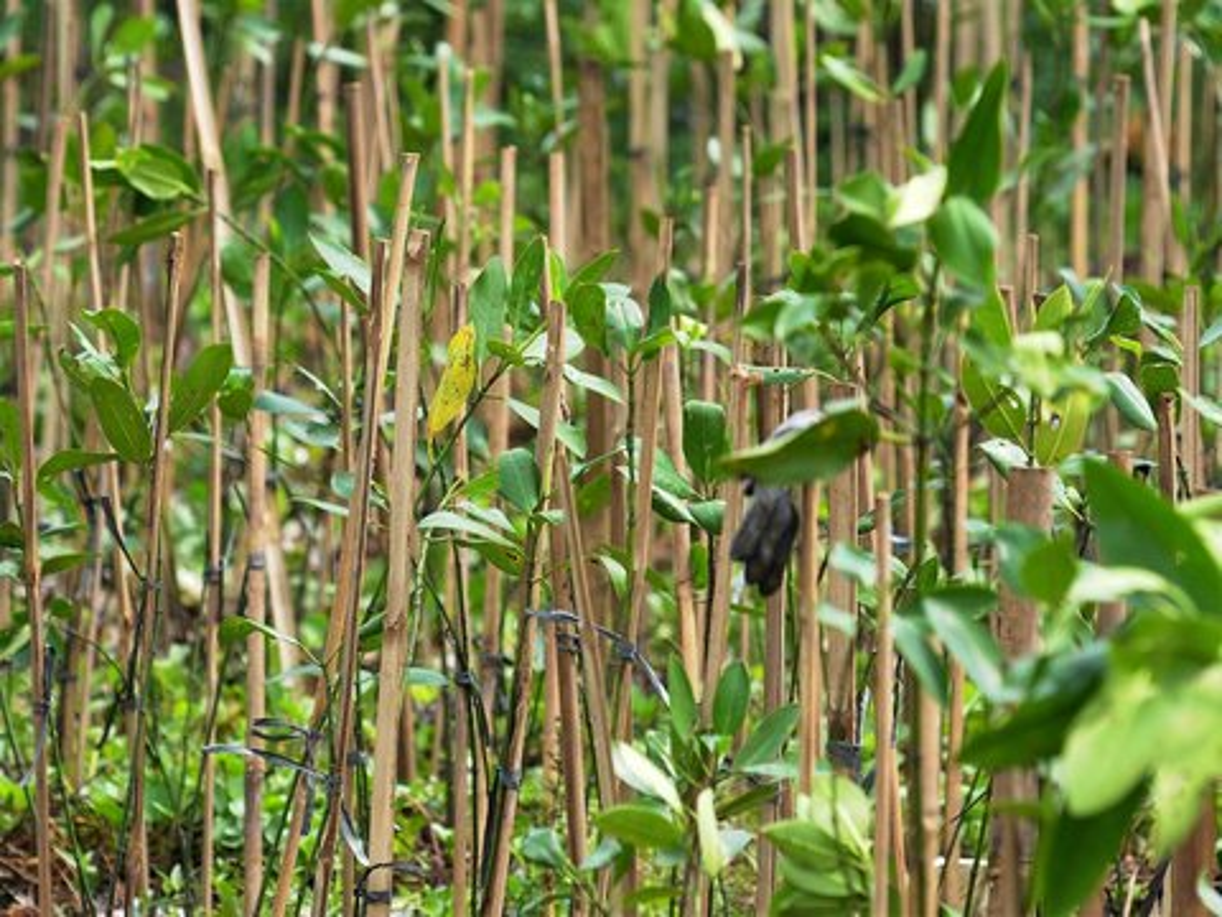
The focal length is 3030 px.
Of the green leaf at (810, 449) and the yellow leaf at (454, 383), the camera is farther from the yellow leaf.
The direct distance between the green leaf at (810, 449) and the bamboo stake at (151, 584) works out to 0.78 m.
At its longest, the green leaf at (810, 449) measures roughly 0.10 m.
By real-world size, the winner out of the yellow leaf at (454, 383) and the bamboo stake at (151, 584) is the bamboo stake.
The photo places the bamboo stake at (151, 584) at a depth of 2.56 m.
